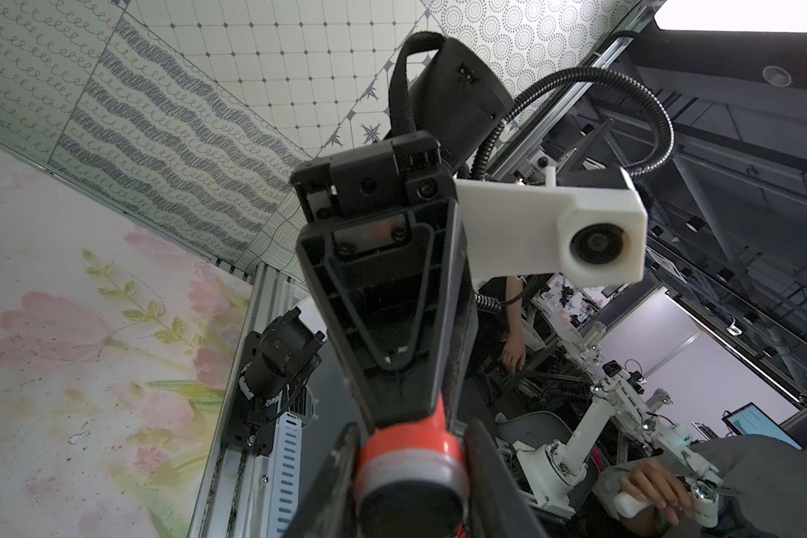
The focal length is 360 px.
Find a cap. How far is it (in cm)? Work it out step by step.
Position in the image: (410, 509)
Edges: (353, 487), (464, 465)
Size in pixels = sqrt((464 - 353)^2 + (487 - 465)^2) = 113 px
True size ≈ 2.4 cm
Depth = focal length * true size / size in pixels = 360 * 2.4 / 113 = 7.6 cm
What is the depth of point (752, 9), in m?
0.51
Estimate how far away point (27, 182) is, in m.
0.53
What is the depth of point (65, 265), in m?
0.49
